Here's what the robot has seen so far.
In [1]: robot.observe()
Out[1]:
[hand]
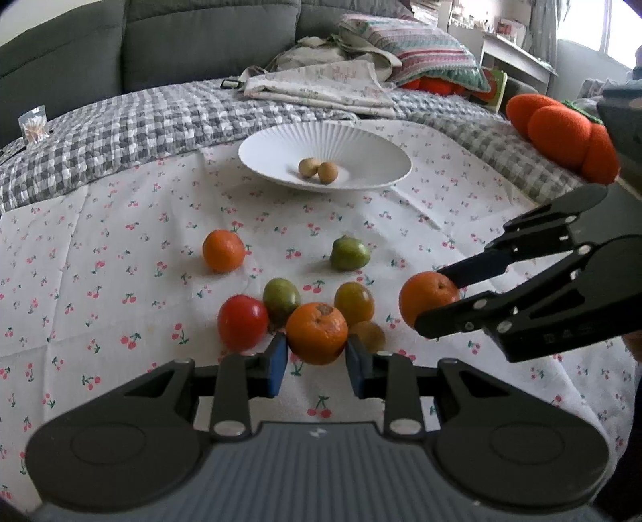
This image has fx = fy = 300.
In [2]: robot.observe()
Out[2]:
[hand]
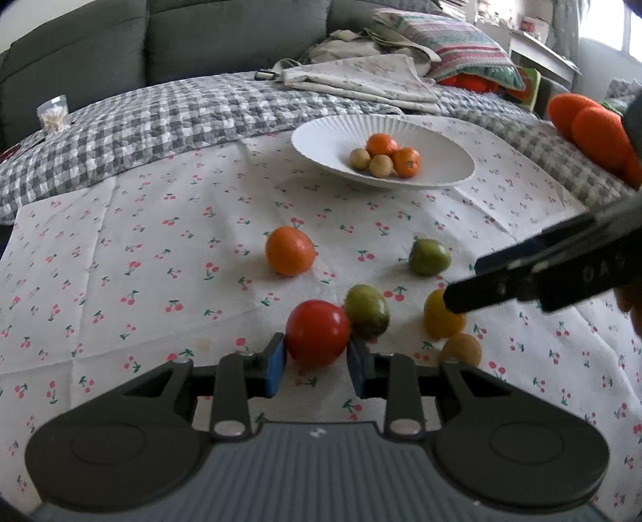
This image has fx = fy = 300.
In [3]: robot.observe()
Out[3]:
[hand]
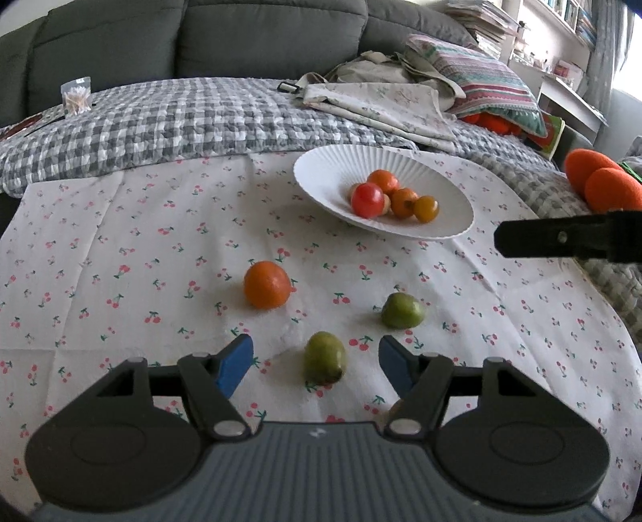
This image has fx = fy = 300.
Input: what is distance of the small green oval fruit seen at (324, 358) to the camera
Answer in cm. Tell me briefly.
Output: Looks like 18.0 cm.
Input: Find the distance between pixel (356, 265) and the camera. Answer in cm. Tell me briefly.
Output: The camera is 27.7 cm from pixel (356, 265).
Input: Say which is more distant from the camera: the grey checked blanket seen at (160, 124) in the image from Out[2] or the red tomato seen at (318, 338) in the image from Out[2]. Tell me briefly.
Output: The grey checked blanket is deeper.
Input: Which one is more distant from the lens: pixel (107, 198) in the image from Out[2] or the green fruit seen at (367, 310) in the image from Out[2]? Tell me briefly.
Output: Pixel (107, 198) in the image from Out[2] is the farther one.
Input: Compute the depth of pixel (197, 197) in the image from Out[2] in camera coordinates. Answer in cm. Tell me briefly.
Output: I'd say 30.0 cm.
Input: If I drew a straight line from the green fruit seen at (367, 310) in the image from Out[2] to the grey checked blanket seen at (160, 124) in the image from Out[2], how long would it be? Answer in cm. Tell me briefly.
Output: Somewhere around 39.9 cm.
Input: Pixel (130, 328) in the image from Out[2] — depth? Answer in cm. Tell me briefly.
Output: 18.2 cm or so.
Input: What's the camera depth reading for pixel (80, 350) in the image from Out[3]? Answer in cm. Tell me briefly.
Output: I'd estimate 16.9 cm.
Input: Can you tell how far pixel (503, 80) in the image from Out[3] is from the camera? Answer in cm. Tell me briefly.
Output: It's 57.6 cm away.
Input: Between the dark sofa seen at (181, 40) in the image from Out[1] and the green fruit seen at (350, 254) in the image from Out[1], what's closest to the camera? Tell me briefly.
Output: The green fruit is closer to the camera.
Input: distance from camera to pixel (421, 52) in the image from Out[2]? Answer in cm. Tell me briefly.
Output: Approximately 55.2 cm.
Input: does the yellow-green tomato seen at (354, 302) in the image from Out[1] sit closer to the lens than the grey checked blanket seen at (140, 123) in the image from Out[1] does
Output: yes
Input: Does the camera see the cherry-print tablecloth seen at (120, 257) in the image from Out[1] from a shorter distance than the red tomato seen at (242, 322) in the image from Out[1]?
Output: no
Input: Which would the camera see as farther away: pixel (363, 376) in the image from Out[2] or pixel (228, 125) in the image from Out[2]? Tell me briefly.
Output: Pixel (228, 125) in the image from Out[2] is further.
